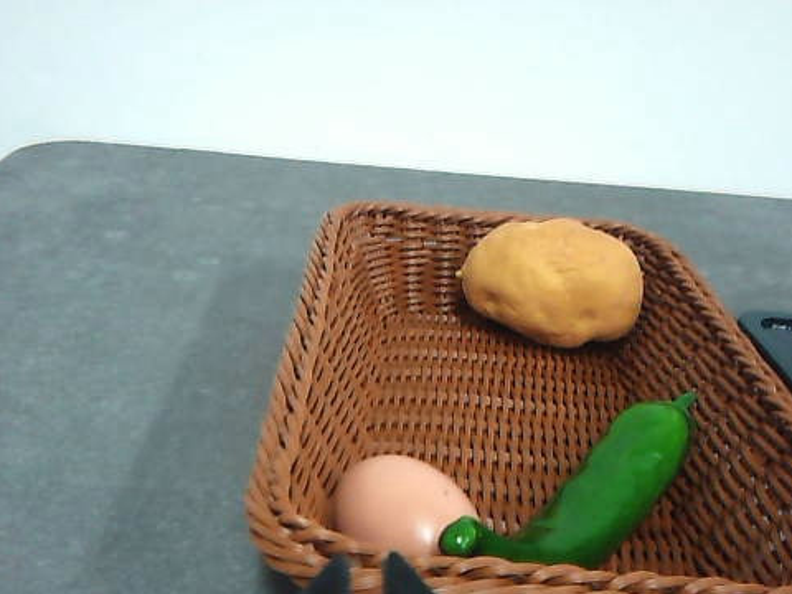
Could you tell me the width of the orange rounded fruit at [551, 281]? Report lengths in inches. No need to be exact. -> About 4 in.
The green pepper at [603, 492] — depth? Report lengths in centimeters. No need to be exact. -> About 27 cm.
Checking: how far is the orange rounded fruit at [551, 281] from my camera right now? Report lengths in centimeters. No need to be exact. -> About 37 cm.
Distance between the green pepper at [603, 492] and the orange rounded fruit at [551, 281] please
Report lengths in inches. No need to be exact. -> About 5 in.
